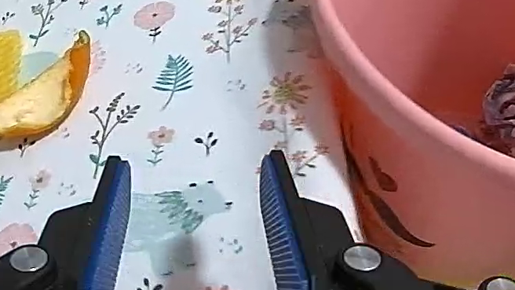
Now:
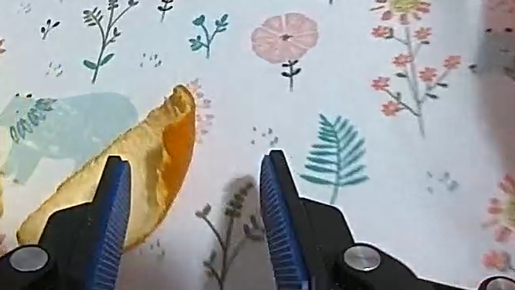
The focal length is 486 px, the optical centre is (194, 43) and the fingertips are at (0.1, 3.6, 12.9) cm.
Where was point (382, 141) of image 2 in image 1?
[203, 66]
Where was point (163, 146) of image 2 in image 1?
[70, 64]
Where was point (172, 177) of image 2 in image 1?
[75, 84]
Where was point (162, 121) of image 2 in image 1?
[71, 50]
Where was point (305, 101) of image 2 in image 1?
[161, 48]
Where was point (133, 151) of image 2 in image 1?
[56, 77]
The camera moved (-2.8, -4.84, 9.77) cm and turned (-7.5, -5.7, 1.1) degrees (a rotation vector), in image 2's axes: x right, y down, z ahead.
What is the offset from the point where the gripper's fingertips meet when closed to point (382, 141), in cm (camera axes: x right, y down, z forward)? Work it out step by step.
Match in image 1: (203, 66)
Lens distortion: large, but it has little effect on this depth
Without the rotation = (203, 66) rotated by (7.5, 5.7, -1.1) degrees = (252, 2)
Shift in y = 2 − 141 = -139 px
Pixels from centre = 2 − 43 = -41 px
Depth = (focal length × move down − pixels from centre × move ahead) ÷ shift = (486 × (-4.84) − (-41) × 9.77) ÷ (-139) = (-2352.24 − (-400.57)) ÷ (-139) = -1951.67 ÷ (-139) = 14.0 cm
Right of the camera ≈ 5.8 cm
Down from the camera ≈ 3.0 cm
From the fingertips = (right, down, depth) − fingertips = (5.8, 3.0, 14.0) − (0.1, 3.6, 12.9) = (5.7, -0.6, 1.1) cm
Between the fingers? no
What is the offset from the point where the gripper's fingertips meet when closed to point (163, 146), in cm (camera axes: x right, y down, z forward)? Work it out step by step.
Match in image 1: (70, 64)
Lens distortion: small
Without the rotation = (70, 64) rotated by (7.5, 5.7, -1.1) degrees = (120, 2)
Shift in y = 2 − 146 = -144 px
Pixels from centre = 2 − 43 = -41 px
Depth = (focal length × move down − pixels from centre × move ahead) ÷ shift = (486 × (-4.84) − (-41) × 9.77) ÷ (-144) = (-2352.24 − (-400.57)) ÷ (-144) = -1951.67 ÷ (-144) = 13.6 cm
Right of the camera = (x − centre x) × depth ÷ focal length = (163 − 194) × 13.6 ÷ 486 = -0.9 cm
Down from the camera = (y − centre y) × depth ÷ focal length = (146 − 43) × 13.6 ÷ 486 = 2.9 cm
From the fingertips = (right, down, depth) − fingertips = (-0.9, 2.9, 13.6) − (0.1, 3.6, 12.9) = (-1.0, -0.7, 0.7) cm
Between the fingers? maybe
